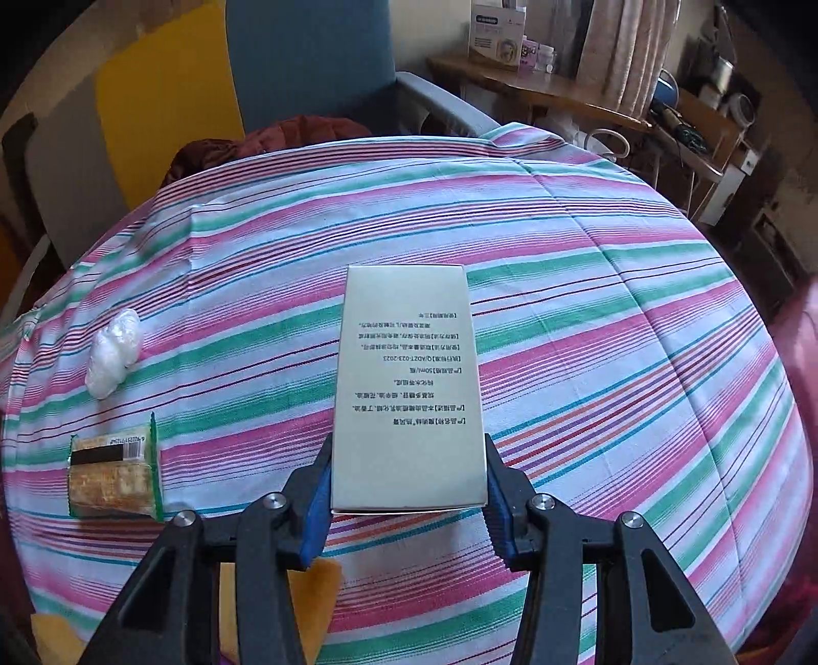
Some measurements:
(1) Determine the physical width of the white carton near (407, 435). [millimetres] Leave out the unit.
Solution: 49
(2) Let me know the depth of the dark red cloth near (302, 130). [millimetres] Leave out the unit.
Solution: 421
(3) I'd like the distance from the camera to the white carton near (407, 435). [millimetres] Leave out the unit.
Solution: 99
